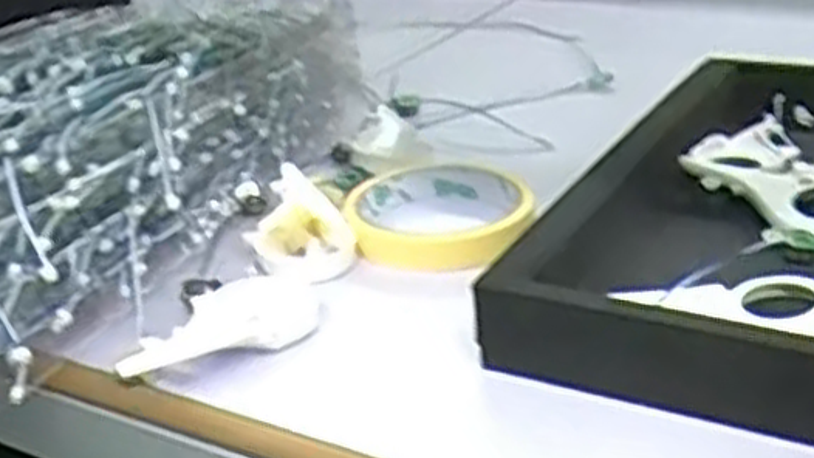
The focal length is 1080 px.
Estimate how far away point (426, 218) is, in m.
0.51
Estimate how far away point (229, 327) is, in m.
0.41
